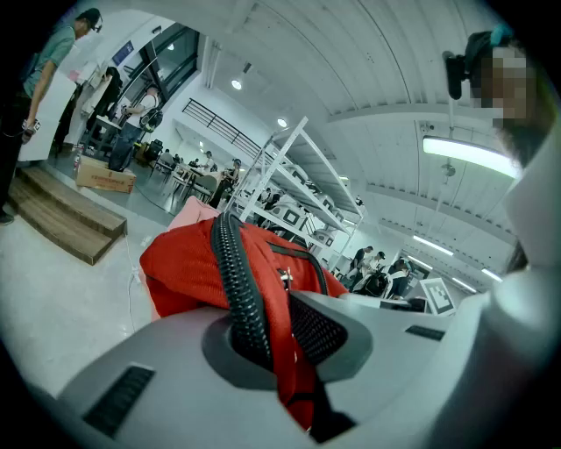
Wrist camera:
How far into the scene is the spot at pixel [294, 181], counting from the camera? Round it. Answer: From the viewpoint of this photo, the spot at pixel [294, 181] is 122 centimetres away.
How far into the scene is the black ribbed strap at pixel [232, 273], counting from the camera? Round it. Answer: From the viewpoint of this photo, the black ribbed strap at pixel [232, 273] is 8 centimetres away.
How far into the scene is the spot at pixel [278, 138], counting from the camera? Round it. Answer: From the viewpoint of this photo, the spot at pixel [278, 138] is 141 centimetres away.
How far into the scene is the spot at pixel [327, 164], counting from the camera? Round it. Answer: From the viewpoint of this photo, the spot at pixel [327, 164] is 135 centimetres away.
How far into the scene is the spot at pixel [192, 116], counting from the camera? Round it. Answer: From the viewpoint of this photo, the spot at pixel [192, 116] is 407 centimetres away.
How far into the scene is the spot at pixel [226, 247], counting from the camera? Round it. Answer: From the viewpoint of this photo, the spot at pixel [226, 247] is 9 centimetres away.
